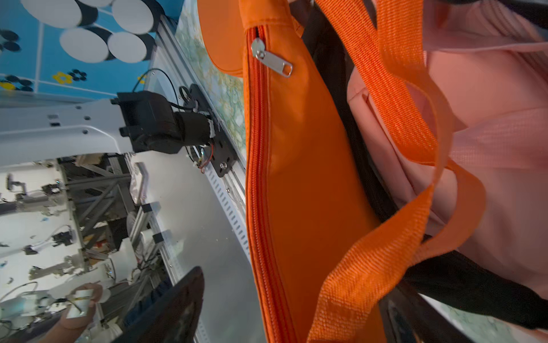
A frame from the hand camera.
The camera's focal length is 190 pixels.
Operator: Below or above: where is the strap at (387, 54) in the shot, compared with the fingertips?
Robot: Above
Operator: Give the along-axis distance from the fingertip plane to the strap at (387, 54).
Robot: About 7 cm
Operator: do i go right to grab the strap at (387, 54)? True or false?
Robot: True
